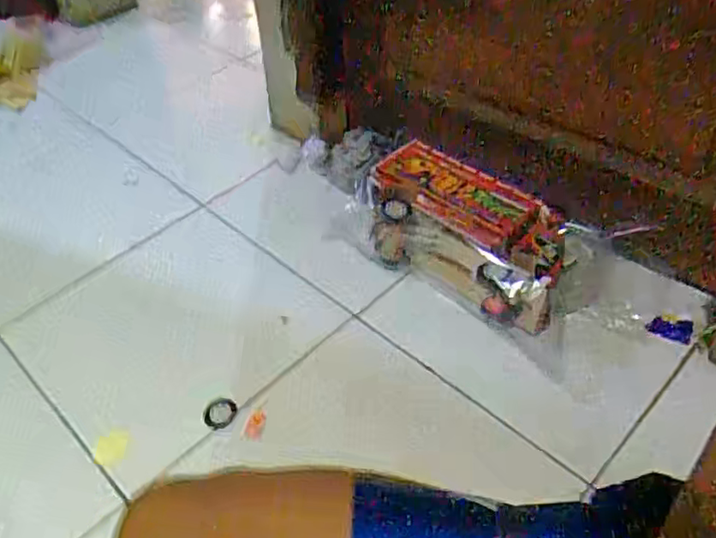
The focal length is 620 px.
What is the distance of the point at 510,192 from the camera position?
913 millimetres

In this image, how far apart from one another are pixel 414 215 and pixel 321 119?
33.8cm

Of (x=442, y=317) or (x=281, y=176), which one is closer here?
(x=442, y=317)

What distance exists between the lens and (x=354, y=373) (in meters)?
0.892

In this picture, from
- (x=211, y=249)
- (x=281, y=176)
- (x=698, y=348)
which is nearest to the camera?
(x=698, y=348)

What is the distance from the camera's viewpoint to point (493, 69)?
2.158 feet

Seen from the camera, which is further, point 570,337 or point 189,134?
point 189,134

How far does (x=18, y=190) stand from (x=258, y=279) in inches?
29.03

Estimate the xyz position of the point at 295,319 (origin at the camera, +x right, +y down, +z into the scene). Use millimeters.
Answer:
(-95, 77, 937)

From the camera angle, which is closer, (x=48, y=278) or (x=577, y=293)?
(x=577, y=293)

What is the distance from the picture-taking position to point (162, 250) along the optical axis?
0.948 m

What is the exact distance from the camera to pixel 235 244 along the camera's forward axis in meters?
1.007

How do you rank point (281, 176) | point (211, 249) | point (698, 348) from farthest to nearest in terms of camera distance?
point (281, 176) > point (211, 249) > point (698, 348)

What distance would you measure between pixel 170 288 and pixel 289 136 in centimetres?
42.8

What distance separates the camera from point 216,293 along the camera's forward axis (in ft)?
3.070

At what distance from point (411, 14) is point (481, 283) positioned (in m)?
0.472

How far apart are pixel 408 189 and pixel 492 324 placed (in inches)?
9.84

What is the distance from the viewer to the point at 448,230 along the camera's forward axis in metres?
0.918

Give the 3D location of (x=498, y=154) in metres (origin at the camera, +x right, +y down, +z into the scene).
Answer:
(0.219, -0.179, 0.969)

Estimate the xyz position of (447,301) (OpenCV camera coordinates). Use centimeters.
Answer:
(13.5, 4.8, 93.4)

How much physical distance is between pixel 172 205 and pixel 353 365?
581 mm

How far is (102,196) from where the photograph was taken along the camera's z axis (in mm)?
1318

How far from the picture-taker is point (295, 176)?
1.130 metres
